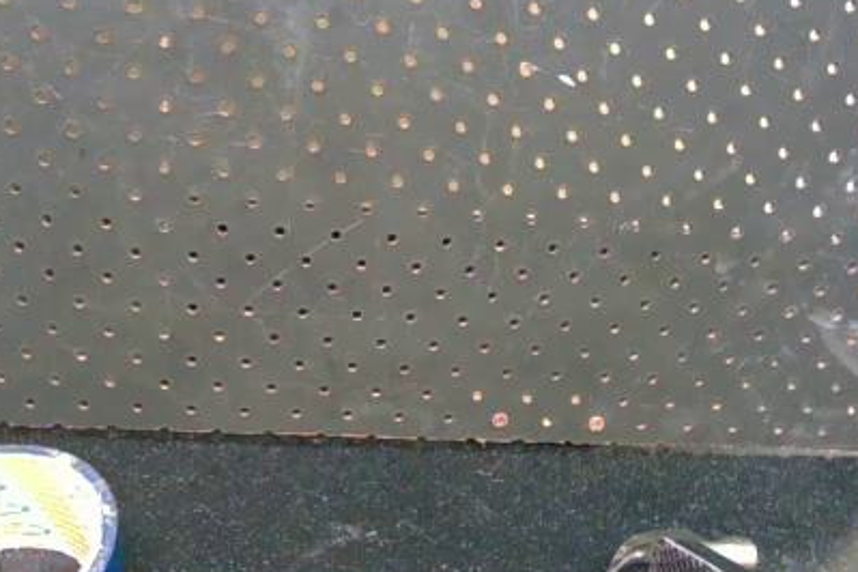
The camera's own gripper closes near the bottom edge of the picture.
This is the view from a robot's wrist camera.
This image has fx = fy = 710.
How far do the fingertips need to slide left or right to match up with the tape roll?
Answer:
The left-right offset of the tape roll with respect to the end effector is 0.121 m to the left.
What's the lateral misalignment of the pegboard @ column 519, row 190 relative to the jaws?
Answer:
The left/right displacement of the pegboard relative to the tool tip is 0.082 m to the right.
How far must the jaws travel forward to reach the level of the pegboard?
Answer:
For the fingertips to be even with the pegboard, the arm must advance 0.239 m.
